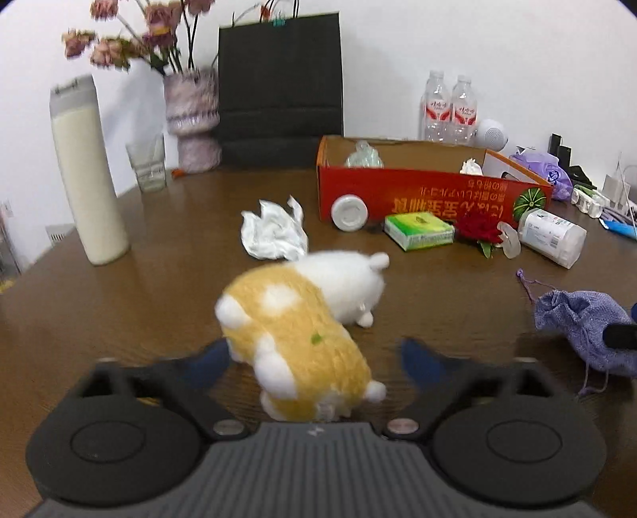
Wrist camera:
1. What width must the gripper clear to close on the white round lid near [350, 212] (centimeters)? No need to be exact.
~4 cm
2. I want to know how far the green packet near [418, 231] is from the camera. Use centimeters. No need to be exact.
~30 cm
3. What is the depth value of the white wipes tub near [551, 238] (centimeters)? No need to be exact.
~26 cm
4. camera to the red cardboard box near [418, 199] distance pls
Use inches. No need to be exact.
~13 in
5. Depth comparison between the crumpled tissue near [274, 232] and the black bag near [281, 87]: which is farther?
The black bag
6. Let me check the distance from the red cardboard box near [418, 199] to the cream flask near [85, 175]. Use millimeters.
~387 mm
